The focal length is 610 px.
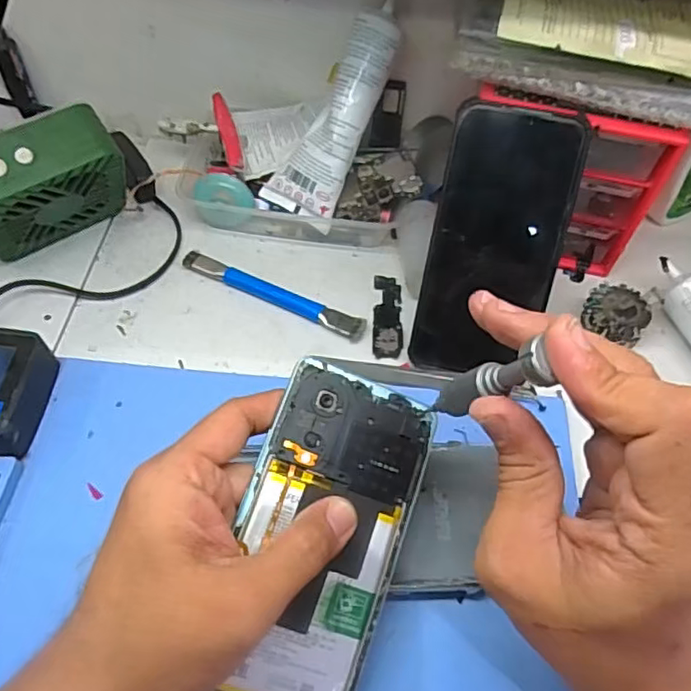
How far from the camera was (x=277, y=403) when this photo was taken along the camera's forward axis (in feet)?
0.925

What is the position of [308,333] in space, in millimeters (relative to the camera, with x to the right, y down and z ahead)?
(-25, -8, 407)

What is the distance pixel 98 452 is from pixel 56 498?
0.032 m

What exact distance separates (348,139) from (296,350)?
0.149 metres

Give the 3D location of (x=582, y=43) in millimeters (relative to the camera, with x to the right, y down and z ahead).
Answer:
(127, -162, 325)

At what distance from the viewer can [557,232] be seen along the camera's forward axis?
1.186ft

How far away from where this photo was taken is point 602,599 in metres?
0.188

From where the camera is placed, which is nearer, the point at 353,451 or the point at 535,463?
the point at 535,463

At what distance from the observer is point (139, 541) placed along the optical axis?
0.228 meters

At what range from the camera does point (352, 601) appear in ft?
0.880

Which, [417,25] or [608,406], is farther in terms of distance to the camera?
[417,25]

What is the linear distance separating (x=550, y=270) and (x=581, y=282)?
0.096m

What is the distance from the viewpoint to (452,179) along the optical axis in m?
0.366

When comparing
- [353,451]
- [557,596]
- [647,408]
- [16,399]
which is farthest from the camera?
[16,399]

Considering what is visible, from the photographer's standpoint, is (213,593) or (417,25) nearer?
(213,593)

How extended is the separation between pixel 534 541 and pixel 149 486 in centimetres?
14.3

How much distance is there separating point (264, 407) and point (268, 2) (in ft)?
1.005

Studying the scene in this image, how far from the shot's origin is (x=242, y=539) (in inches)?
10.28

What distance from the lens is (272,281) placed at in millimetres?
434

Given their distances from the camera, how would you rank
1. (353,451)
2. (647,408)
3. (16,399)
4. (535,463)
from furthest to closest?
(16,399)
(353,451)
(535,463)
(647,408)

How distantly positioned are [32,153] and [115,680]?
29.6 centimetres

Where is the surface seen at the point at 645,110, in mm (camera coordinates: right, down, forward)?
(171, -134, 346)

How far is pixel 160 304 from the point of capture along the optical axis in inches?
16.61
